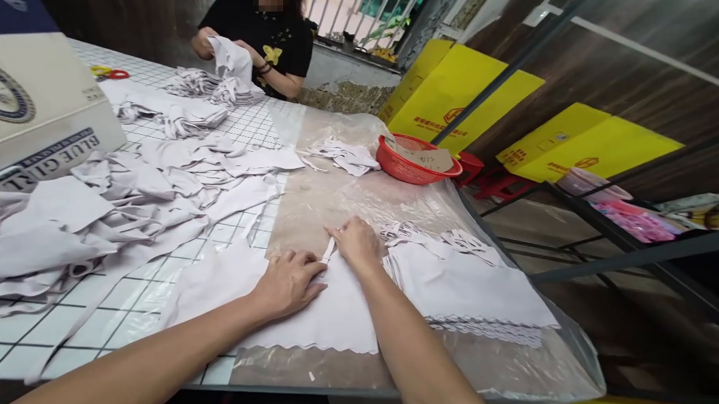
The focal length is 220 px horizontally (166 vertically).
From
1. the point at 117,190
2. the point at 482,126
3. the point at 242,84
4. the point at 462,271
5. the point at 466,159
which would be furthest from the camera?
the point at 466,159

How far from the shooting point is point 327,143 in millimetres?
768

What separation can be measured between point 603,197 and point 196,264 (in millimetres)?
1892

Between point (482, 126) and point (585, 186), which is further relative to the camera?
point (482, 126)

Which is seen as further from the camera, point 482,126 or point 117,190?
point 482,126

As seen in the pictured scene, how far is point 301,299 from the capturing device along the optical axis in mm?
284

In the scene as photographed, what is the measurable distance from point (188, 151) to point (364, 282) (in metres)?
0.511

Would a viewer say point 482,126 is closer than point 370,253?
No

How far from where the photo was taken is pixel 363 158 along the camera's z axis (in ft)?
2.403

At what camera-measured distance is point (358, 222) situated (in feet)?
1.410

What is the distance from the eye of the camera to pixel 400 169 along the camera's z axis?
2.538 ft

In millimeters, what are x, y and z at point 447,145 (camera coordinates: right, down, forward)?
(621, -552, 1796)

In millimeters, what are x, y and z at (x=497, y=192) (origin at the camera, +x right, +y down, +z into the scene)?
(1412, -134, 2689)

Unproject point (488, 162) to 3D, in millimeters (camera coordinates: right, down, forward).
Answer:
(1276, -535, 2597)

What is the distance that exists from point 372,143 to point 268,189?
528 millimetres

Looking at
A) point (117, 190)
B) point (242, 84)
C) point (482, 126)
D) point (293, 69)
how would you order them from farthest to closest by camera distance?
point (482, 126), point (293, 69), point (242, 84), point (117, 190)

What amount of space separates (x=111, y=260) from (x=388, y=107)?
194.9 centimetres

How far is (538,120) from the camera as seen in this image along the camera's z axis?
7.396 feet

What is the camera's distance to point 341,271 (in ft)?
1.290

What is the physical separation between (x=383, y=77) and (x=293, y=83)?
3.496ft

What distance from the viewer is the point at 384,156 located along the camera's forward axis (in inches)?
29.94

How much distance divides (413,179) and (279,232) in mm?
550

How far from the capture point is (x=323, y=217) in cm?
46.6
